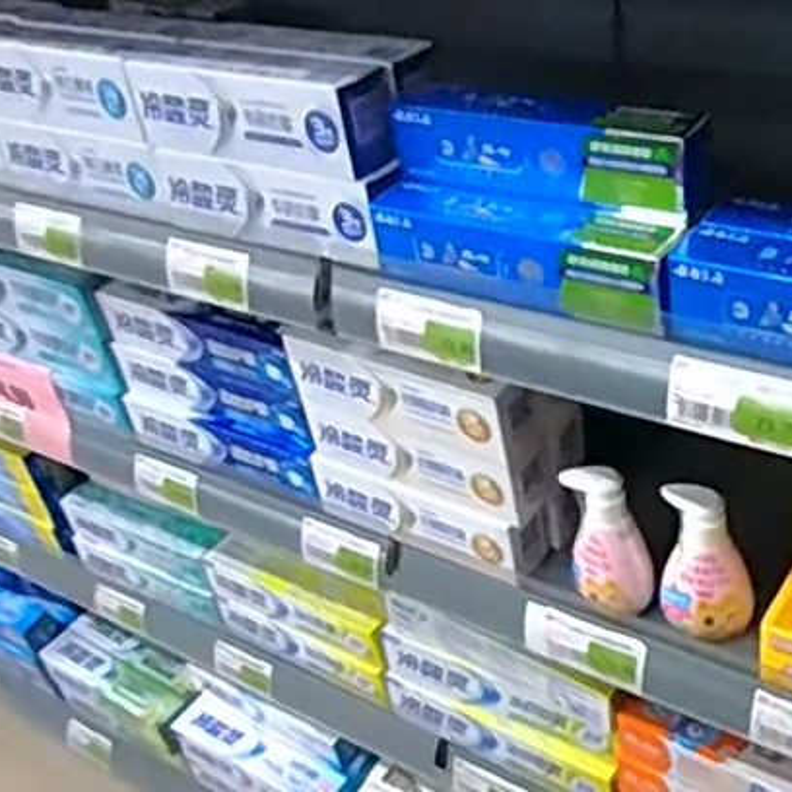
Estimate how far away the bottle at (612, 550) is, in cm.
74.2
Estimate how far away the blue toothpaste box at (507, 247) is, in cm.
63.9
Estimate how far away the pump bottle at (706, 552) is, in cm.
71.5
